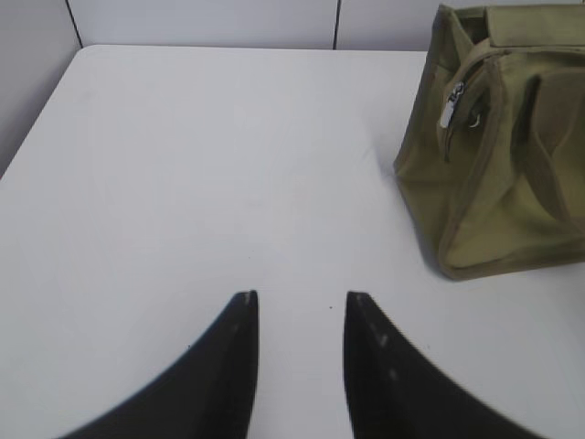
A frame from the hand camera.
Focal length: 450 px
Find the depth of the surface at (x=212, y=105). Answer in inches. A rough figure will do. Its depth is about 24 in.
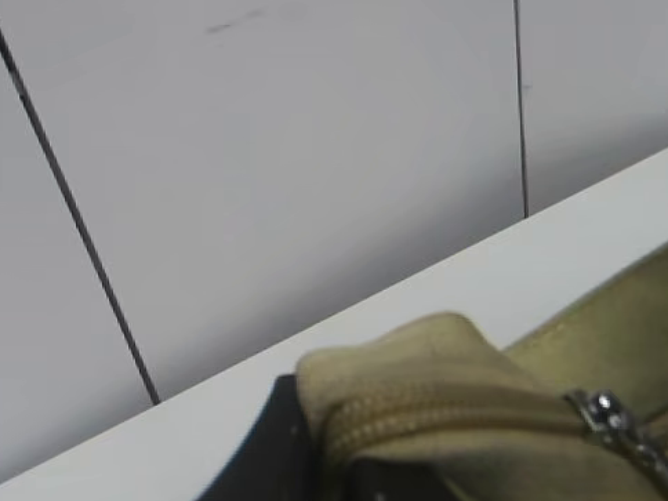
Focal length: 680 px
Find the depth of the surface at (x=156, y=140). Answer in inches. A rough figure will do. Its depth is about 18 in.
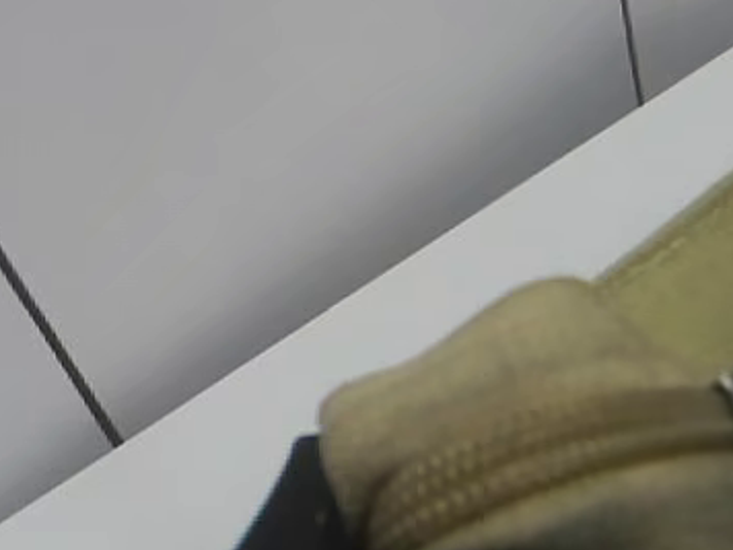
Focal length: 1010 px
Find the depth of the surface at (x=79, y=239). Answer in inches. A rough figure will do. Its depth is about 19 in.
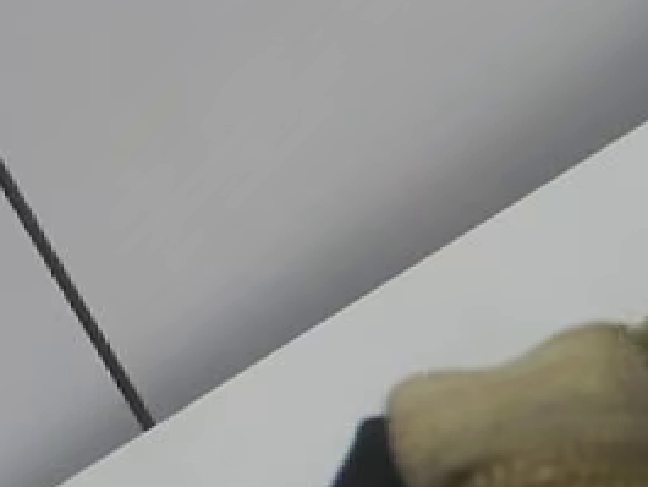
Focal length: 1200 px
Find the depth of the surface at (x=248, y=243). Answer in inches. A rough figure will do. Its depth is about 22 in.
